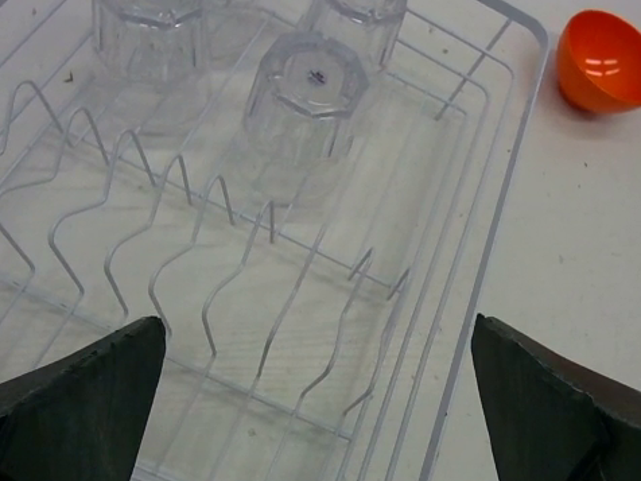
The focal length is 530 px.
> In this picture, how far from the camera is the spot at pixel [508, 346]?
roughly 0.116 m
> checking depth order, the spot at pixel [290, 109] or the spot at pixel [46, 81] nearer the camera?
the spot at pixel [290, 109]
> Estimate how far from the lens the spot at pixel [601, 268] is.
roughly 0.463 m
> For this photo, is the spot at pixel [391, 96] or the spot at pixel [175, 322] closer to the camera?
the spot at pixel [175, 322]
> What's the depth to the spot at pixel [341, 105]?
roughly 0.323 m
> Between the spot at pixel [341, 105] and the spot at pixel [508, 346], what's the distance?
roughly 0.234 m
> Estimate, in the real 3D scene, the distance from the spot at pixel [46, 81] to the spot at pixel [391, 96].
roughly 0.279 m
